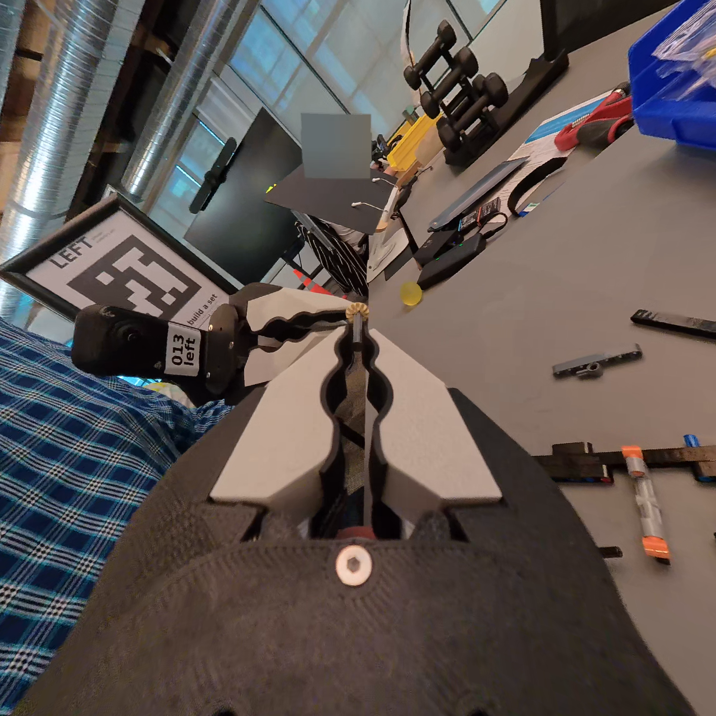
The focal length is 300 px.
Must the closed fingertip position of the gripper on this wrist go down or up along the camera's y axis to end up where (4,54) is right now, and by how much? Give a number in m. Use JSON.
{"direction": "up", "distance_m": 1.821}

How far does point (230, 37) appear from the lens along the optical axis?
3.58 meters

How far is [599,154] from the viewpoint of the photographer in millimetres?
425

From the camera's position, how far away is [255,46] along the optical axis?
367.9cm

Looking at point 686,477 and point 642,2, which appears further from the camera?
point 642,2

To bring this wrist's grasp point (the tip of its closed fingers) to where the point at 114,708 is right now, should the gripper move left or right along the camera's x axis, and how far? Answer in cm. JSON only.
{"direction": "left", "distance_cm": 3.0}

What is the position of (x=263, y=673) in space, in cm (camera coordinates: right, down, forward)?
(-1.2, 4.1, 3.9)

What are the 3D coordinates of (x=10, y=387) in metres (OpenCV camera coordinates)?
(-0.264, 0.022, 0.228)

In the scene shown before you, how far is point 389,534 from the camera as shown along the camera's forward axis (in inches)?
10.57

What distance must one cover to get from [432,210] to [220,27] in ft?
13.37

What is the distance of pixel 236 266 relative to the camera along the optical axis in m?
3.73

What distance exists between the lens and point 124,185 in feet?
12.73

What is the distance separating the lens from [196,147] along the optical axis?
13.948ft

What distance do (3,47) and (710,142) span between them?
330.9 centimetres

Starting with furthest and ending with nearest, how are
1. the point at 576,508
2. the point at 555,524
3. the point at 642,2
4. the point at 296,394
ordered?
1. the point at 642,2
2. the point at 576,508
3. the point at 296,394
4. the point at 555,524

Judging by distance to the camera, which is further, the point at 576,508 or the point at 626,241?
the point at 626,241

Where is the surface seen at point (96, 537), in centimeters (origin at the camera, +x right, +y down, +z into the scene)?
(-17.0, 11.6, 19.4)

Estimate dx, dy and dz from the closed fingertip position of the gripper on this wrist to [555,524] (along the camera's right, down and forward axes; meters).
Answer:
(0.039, 0.048, -0.093)

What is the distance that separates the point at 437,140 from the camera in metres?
1.24

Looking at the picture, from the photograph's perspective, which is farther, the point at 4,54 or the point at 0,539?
the point at 4,54

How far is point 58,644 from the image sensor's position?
156 mm

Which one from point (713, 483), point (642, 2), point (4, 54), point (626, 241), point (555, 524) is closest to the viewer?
point (555, 524)

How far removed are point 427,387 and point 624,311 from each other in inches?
9.50

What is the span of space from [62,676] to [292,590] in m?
0.03

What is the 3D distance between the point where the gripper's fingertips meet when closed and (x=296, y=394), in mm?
69

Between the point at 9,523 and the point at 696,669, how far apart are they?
343 millimetres

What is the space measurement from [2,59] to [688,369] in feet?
11.18
